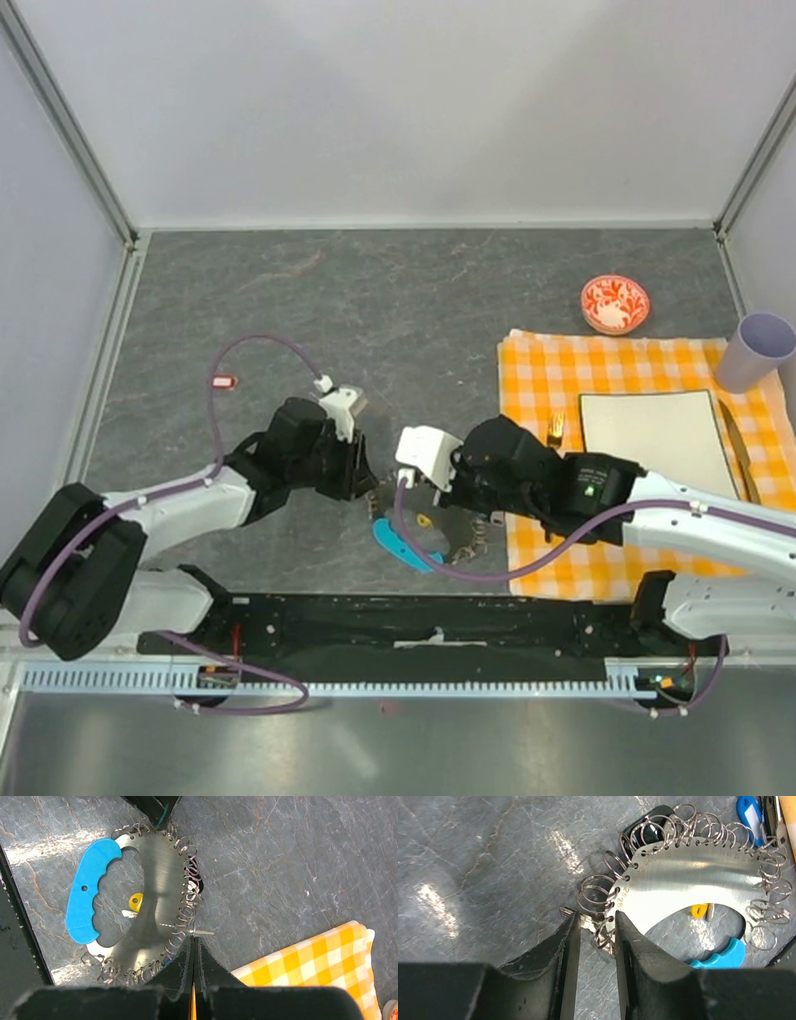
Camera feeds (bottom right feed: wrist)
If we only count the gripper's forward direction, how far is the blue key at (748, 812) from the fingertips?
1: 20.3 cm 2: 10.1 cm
2: 10.1 cm
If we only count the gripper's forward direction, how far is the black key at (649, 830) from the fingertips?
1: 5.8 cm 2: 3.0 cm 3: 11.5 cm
1: 5.8 cm
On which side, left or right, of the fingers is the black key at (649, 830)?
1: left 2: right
2: right
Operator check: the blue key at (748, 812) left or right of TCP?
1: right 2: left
1: right
